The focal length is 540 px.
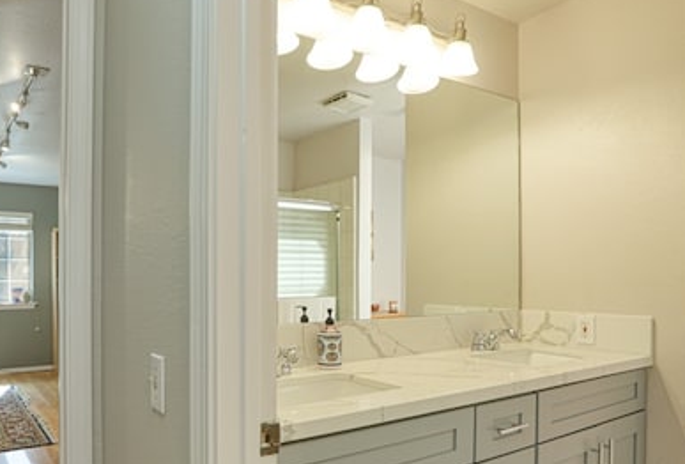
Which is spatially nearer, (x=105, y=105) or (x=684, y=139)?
(x=105, y=105)

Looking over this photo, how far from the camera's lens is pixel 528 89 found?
8.97 feet

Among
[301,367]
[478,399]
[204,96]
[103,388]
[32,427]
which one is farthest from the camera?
[32,427]

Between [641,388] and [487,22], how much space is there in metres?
1.73

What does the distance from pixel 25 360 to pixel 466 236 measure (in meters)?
5.97

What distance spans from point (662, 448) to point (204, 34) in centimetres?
229

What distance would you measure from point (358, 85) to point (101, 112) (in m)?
1.12

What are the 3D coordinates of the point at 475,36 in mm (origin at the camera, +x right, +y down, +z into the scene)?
(589, -880, 2609)

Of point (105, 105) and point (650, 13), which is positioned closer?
point (105, 105)

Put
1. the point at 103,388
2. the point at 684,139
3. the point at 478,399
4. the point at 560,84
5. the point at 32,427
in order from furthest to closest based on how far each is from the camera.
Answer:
the point at 32,427 > the point at 560,84 > the point at 684,139 > the point at 478,399 > the point at 103,388

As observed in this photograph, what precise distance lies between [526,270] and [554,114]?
0.73 metres

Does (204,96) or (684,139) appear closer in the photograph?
(204,96)

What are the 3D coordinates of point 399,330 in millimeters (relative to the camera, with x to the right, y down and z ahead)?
(223, 405, 2200)

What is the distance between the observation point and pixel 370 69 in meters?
2.20

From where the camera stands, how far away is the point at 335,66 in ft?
6.79

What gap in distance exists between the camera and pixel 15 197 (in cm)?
626

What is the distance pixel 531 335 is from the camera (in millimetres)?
2620

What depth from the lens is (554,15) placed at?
105 inches

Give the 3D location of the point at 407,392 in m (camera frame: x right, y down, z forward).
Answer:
(0.18, 0.44, 1.48)

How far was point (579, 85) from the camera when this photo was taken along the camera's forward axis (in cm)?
255

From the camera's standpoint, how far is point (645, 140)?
2326 mm

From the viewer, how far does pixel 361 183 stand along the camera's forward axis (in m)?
2.20

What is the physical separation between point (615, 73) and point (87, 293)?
89.0 inches
